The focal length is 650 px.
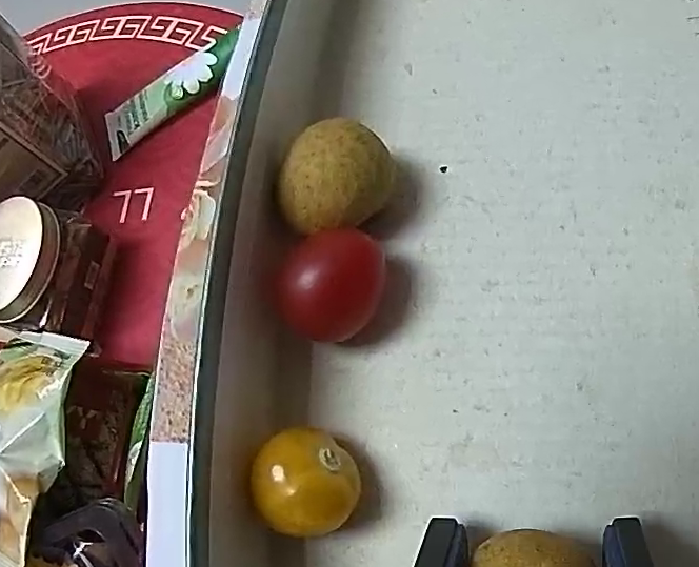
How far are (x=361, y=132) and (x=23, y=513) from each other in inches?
9.78

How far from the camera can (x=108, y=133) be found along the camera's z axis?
0.456 meters

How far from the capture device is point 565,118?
0.149 meters

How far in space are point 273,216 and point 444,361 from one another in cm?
4.9

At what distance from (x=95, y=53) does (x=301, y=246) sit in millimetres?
464

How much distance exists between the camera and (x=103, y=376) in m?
0.334

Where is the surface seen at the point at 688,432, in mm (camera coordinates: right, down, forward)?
(69, 30, 117)

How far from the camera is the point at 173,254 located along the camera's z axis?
1.327ft

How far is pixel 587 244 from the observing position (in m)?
0.137

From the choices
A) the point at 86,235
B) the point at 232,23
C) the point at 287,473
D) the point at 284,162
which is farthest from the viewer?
the point at 232,23

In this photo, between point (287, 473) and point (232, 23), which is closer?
point (287, 473)

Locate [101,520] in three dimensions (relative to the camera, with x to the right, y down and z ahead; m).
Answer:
(-0.118, 0.100, 0.267)

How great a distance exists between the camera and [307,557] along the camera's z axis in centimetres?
13.1

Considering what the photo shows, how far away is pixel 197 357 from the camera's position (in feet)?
0.381

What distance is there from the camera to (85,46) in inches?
20.01

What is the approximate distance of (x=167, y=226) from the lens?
414 millimetres

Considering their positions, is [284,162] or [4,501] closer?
[284,162]

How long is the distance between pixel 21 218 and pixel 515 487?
344mm

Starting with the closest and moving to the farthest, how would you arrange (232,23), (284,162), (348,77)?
(284,162), (348,77), (232,23)

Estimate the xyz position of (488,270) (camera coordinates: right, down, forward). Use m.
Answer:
(0.031, -0.003, 0.141)

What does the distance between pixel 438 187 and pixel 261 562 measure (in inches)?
3.61

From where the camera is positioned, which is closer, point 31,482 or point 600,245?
point 600,245

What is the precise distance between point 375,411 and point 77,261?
0.302 m
